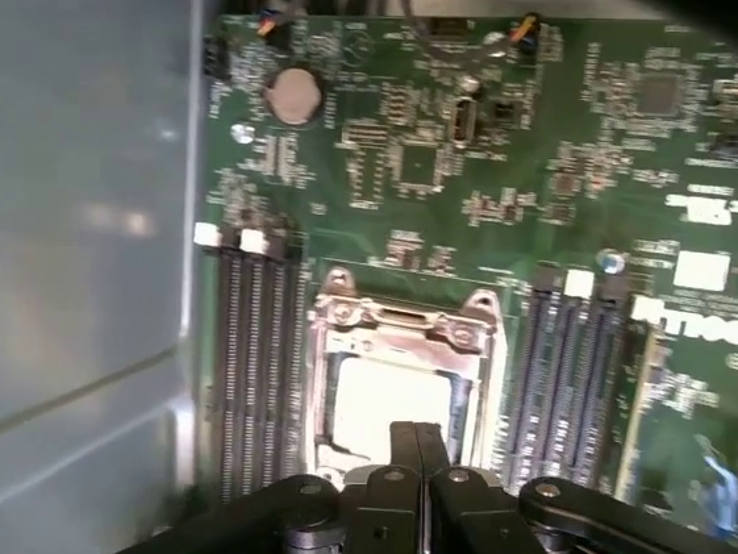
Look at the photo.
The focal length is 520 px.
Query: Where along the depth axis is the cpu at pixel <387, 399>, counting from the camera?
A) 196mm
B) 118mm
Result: A
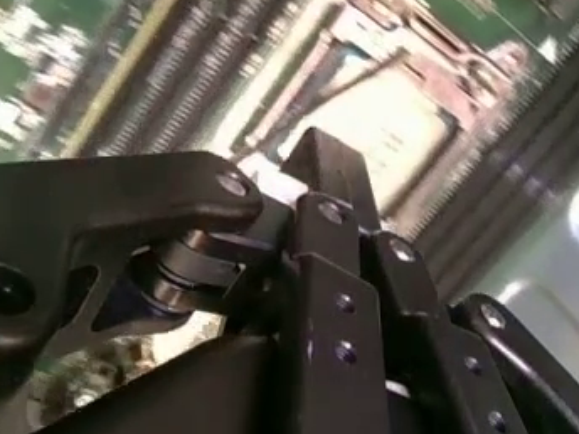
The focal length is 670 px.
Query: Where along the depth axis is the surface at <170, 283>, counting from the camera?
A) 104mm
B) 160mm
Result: A
